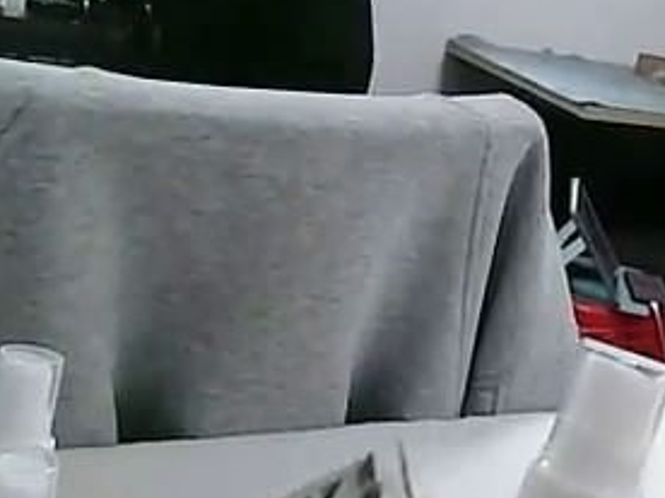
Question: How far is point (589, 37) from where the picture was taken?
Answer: The camera is 270.9 centimetres from point (589, 37).

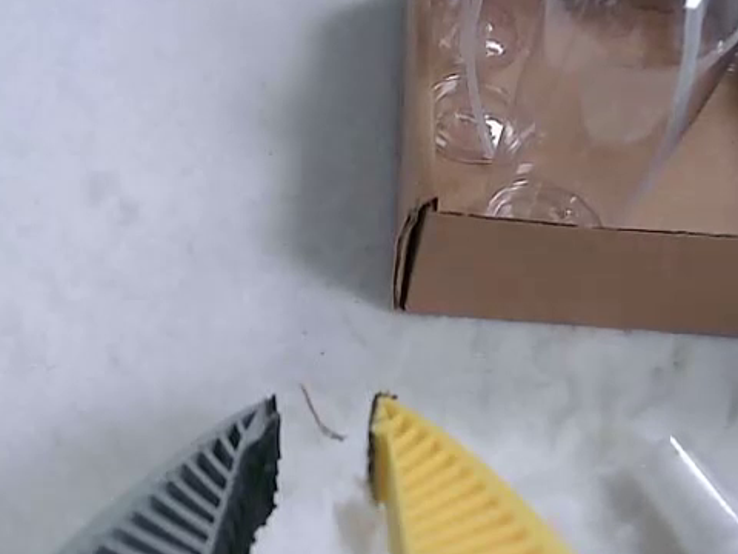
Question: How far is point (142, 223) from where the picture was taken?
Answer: The camera is 21.6 centimetres from point (142, 223).

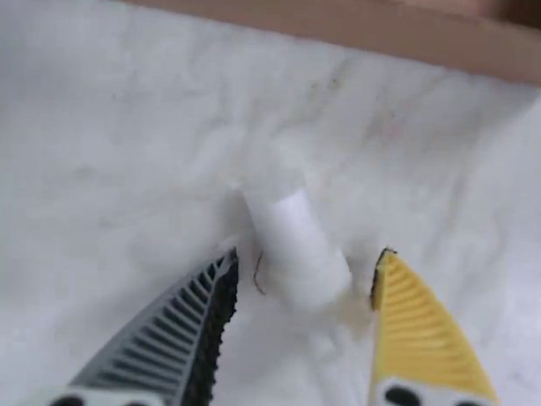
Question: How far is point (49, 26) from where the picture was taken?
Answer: The camera is 12.5 centimetres from point (49, 26).

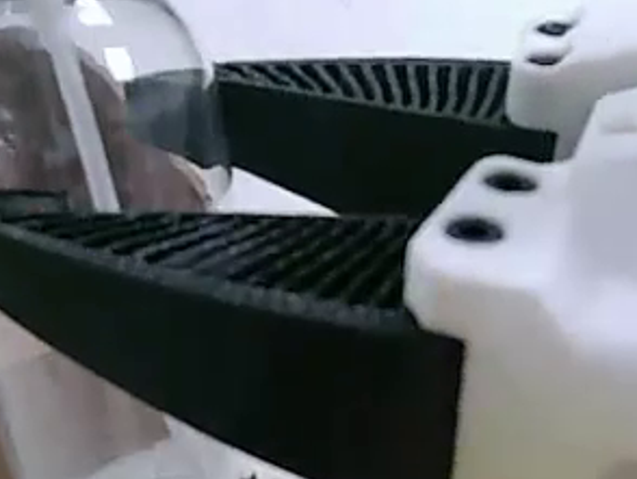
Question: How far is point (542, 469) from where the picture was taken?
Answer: The camera is 9.2 centimetres from point (542, 469).

